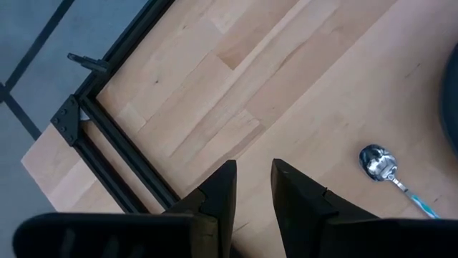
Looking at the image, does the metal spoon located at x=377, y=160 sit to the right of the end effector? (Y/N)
Y
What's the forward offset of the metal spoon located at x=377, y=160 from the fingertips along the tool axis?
The metal spoon located at x=377, y=160 is 0.154m ahead.
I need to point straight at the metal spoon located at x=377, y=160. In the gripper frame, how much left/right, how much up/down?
It's 0.167m to the right and 0.073m down.
